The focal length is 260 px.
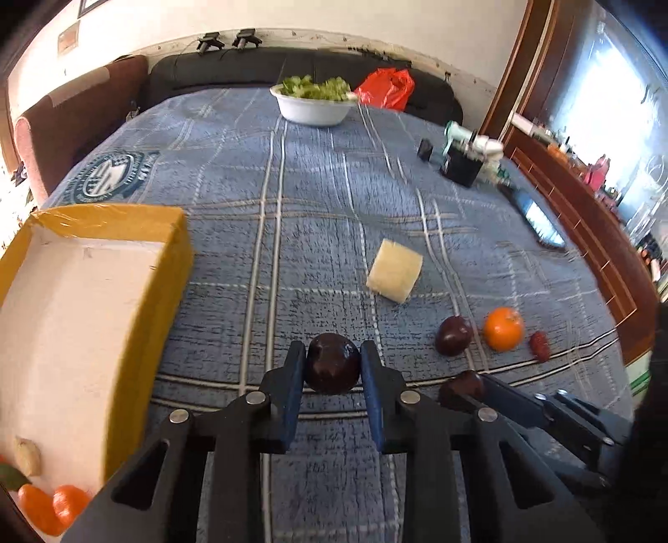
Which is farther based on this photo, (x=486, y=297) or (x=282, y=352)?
(x=486, y=297)

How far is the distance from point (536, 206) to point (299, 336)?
478 millimetres

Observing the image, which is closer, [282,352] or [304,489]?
[304,489]

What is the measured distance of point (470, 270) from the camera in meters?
0.221

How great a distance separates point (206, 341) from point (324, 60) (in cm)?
142.8

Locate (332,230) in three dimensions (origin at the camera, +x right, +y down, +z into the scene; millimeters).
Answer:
(0, -41, 208)

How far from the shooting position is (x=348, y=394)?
13.8 cm

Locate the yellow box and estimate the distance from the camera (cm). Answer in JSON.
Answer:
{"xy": [138, 317], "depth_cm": 9.8}

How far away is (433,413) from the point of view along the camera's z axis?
0.070 metres

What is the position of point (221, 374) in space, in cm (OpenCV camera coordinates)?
(-6.4, 5.4, 13.1)

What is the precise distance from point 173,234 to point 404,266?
5.83 inches

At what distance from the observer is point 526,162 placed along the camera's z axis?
0.876 metres

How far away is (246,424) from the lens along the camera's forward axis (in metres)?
0.066

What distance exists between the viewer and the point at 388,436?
0.214 feet

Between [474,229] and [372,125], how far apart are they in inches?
12.13

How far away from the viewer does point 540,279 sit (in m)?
0.231

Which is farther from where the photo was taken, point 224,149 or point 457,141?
point 457,141

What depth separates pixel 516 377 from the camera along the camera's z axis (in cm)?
15.9
